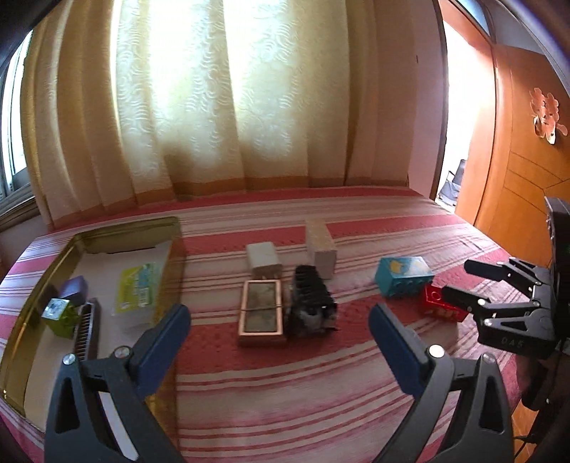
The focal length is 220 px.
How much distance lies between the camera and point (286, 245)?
0.309 meters

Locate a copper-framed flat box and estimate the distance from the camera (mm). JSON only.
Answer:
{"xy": [262, 313], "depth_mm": 186}

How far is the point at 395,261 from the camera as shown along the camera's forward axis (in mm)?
227

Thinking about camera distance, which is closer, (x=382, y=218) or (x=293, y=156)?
(x=382, y=218)

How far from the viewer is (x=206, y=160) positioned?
16.28 inches

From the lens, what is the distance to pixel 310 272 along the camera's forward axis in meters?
0.200

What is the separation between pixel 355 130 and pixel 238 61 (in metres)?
0.316

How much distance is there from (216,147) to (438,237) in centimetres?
47.8

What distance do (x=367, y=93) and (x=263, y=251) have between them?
45.1cm

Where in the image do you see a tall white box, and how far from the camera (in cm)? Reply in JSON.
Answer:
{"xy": [321, 249], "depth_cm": 23.2}

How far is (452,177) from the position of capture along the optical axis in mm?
3130

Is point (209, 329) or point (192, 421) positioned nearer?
point (192, 421)

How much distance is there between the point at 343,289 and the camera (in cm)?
23.4

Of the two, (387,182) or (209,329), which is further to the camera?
(387,182)

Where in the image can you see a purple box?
(74,289)

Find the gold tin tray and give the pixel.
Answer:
[43, 281]

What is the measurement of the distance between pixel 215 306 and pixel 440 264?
323 millimetres

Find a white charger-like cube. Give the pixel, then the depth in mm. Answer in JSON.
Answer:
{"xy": [264, 262], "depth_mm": 244}

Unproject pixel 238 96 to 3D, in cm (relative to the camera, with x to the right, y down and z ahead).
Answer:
(-8.4, -30.7, 37.4)

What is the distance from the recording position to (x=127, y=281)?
0.187 meters

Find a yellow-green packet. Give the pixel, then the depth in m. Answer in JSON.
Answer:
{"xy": [139, 289], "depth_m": 0.179}

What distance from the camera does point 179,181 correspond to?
437 mm

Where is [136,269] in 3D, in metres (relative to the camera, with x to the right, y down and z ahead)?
(-0.158, 0.029, 0.204)
